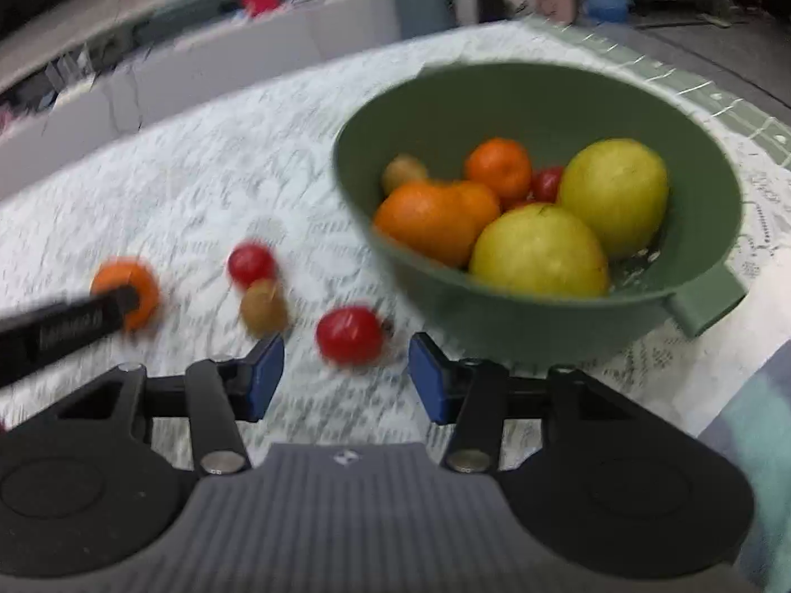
Q: Does the red tomato at (348,333) measure less than 0.013 m in width? Return a boolean.
A: False
Q: To get the glossy cherry tomato at (545,184) over to the red tomato at (348,333), would it have to go right or left in the image?
A: Left.
Q: Horizontally in the image, is the glossy cherry tomato at (545,184) on the left or the right of the orange at (423,216)?
A: Right.
Q: To get to the red tomato at (348,333), does the green perforated bowl at (557,110) need to travel up or down in the frame?
A: Down.
